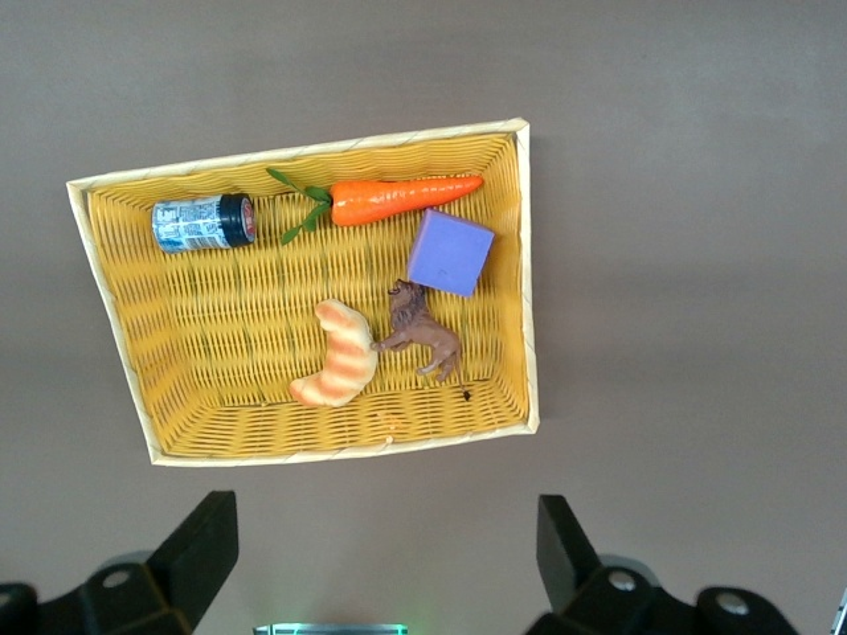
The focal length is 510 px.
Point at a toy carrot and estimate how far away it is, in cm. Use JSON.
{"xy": [357, 201], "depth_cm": 45.8}
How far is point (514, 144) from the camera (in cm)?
43.0
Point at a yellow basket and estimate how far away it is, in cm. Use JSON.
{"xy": [216, 330], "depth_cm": 52.6}
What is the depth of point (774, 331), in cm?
53.5
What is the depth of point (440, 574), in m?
0.622
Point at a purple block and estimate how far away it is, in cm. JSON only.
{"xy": [451, 248], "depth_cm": 45.1}
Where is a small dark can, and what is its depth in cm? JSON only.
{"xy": [216, 221], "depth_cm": 44.7}
